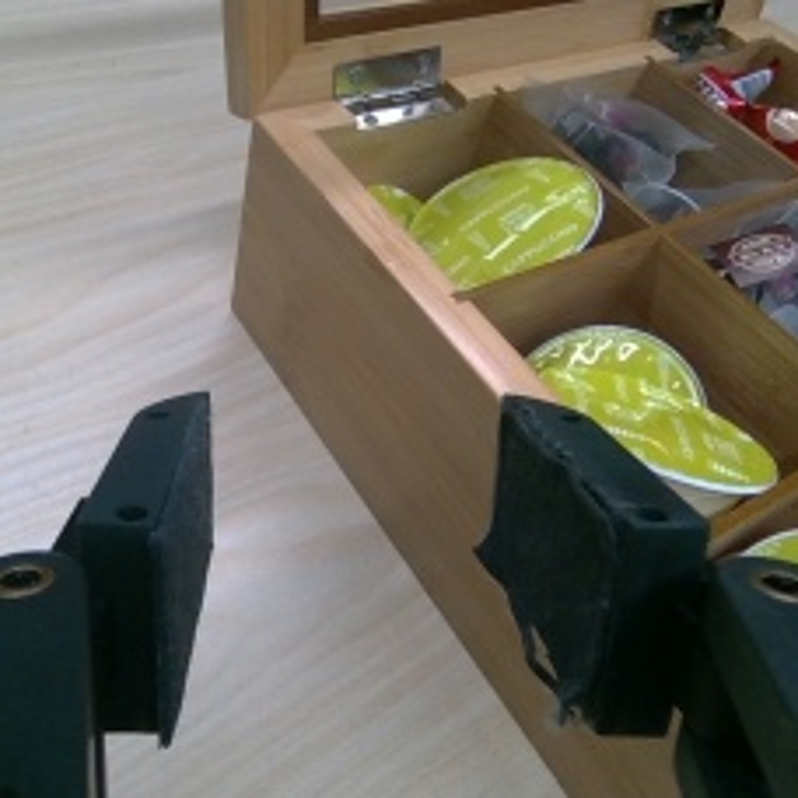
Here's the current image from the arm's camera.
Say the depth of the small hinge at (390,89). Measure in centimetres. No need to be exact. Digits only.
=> 22
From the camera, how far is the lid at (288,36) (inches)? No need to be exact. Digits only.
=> 8
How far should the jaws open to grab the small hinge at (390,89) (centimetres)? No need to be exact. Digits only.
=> 2
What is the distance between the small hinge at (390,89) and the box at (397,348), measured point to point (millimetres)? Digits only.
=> 90
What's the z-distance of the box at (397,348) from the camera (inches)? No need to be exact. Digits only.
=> 7
